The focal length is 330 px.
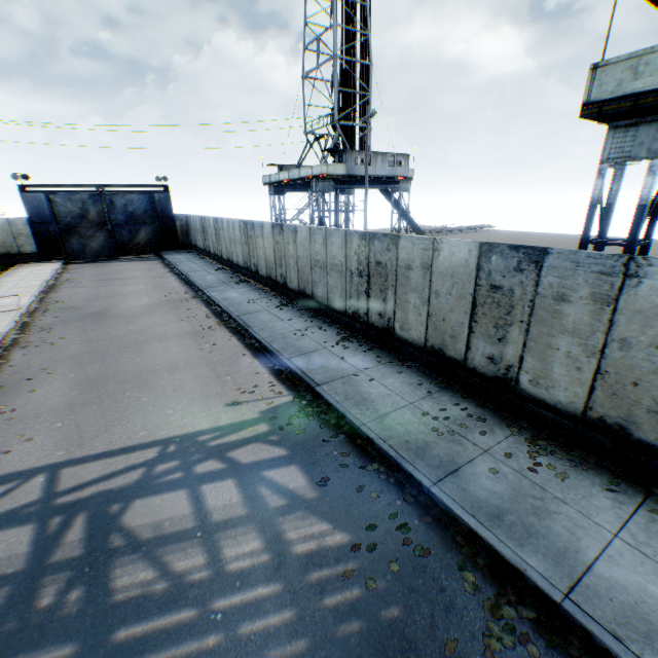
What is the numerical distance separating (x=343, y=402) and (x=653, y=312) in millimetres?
5516

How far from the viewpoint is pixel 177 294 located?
17703mm

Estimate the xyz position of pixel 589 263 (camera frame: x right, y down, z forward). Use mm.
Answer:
(4215, -1056, 5320)

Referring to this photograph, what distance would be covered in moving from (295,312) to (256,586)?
10470mm

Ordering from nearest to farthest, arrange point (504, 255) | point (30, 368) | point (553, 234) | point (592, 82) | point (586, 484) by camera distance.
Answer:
point (586, 484) → point (504, 255) → point (592, 82) → point (30, 368) → point (553, 234)

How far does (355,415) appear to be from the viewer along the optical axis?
7.05m

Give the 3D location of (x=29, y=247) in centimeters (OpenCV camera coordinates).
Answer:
(-2512, -685, 2758)

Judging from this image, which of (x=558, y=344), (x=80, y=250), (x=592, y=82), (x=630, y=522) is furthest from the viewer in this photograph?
(x=80, y=250)

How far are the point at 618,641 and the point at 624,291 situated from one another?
14.4ft

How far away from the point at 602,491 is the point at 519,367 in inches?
93.8

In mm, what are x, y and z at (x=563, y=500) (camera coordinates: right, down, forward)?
(3559, 2593, 4984)

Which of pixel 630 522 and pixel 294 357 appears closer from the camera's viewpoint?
pixel 630 522

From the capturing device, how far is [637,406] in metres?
5.18

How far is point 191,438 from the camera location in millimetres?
6781

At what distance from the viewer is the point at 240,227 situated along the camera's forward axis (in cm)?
1956

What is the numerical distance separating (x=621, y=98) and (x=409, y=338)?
7031mm

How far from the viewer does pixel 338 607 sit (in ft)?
12.8

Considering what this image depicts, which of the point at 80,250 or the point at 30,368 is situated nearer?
the point at 30,368

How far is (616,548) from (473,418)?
2857 millimetres

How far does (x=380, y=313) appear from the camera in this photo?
10.1 metres

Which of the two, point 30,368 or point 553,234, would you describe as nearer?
point 30,368

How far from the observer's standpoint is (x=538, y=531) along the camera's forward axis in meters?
4.54

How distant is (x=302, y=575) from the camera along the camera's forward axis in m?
4.25
